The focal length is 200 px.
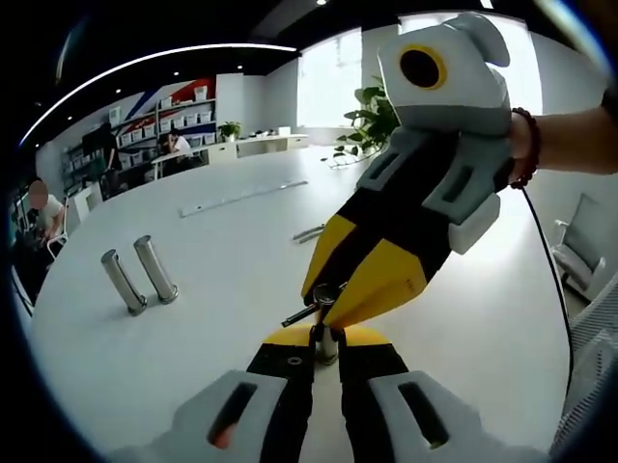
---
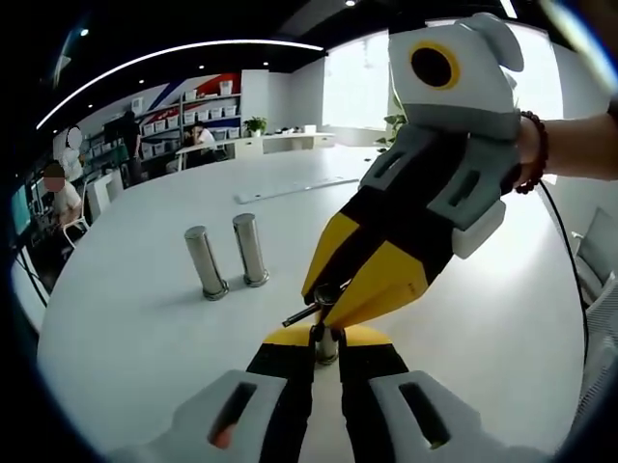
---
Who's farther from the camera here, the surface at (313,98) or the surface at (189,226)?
The surface at (313,98)
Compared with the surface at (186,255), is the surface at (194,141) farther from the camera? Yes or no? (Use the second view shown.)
Yes
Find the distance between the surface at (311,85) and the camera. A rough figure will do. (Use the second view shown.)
Approx. 157 inches
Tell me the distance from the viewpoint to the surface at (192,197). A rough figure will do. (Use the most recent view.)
Approx. 16 inches
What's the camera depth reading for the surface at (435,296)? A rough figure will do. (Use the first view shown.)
Approx. 7 inches
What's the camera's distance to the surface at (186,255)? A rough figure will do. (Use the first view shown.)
Approx. 9 inches
